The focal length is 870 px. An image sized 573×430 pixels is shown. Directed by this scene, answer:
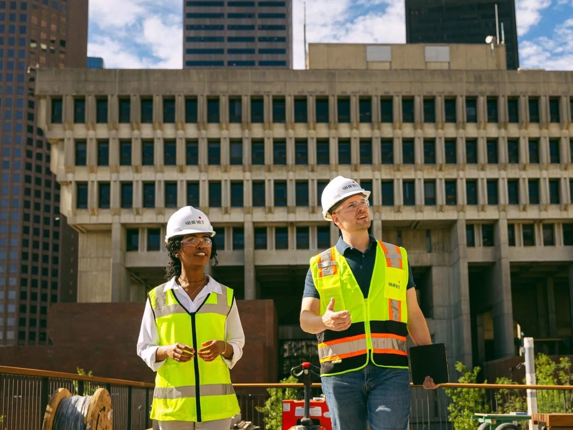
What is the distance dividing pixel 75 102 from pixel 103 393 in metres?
55.1

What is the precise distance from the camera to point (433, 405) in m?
54.3

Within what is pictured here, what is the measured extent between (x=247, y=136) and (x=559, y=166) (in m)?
22.8

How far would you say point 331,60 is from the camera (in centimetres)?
6810

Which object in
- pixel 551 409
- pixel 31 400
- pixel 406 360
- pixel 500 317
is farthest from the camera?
pixel 500 317

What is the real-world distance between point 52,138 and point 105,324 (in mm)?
17954

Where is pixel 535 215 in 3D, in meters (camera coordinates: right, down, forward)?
(17.88, 0.01, 61.19)

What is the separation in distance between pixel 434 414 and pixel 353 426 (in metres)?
49.4

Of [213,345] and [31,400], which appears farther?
[31,400]

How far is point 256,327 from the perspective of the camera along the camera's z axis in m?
48.9

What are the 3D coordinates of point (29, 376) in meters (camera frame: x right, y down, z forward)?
(-2.83, 1.78, 9.83)

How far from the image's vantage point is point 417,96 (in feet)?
205

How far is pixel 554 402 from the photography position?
33180mm

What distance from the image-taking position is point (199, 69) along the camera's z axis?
65.0 meters

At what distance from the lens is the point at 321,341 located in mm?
5667

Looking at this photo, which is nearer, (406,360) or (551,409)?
(406,360)

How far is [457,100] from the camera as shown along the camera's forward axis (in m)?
62.8

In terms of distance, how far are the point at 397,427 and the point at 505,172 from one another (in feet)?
193

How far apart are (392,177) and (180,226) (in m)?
56.3

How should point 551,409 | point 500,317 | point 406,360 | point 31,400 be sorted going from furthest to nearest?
point 500,317 > point 551,409 > point 31,400 > point 406,360

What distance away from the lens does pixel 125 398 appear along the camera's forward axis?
15.1 metres

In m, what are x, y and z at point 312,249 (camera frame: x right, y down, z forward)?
(1.87, 2.41, 61.31)

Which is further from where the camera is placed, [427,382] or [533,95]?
[533,95]
